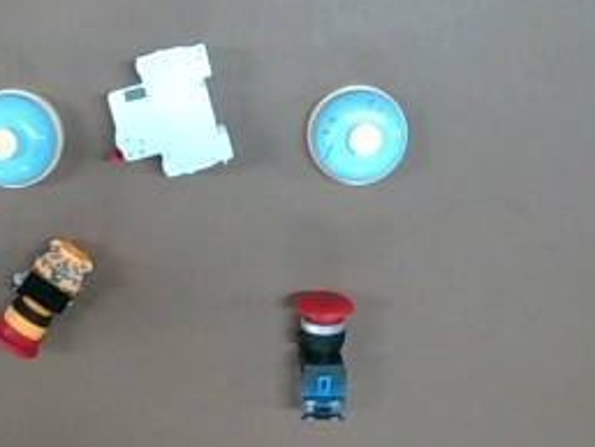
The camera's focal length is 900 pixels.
What's the range from the camera to pixel (577, 70) (m)? Tell me briefly.
Pixel (577, 70) sits about 0.598 metres away.
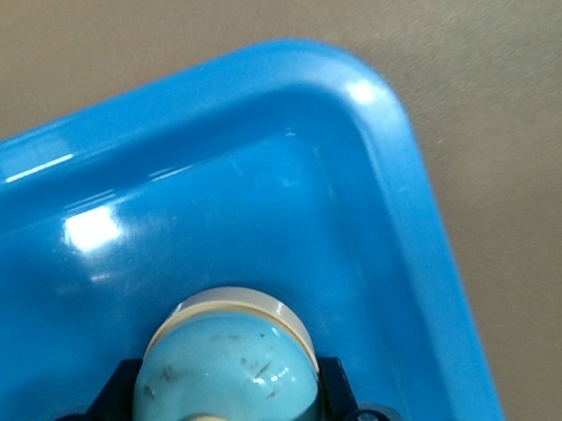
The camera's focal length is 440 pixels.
What's the range from the camera to pixel (514, 387) (m)? Tell me briefly.
Pixel (514, 387) sits about 0.165 metres away.
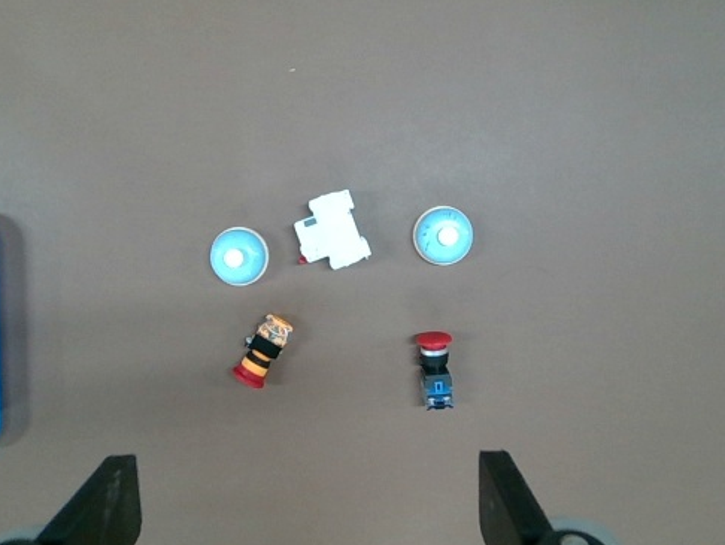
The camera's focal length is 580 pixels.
What's the range from the camera to pixel (312, 103) (m)? Tell me briefly.
Pixel (312, 103) sits about 0.626 metres away.
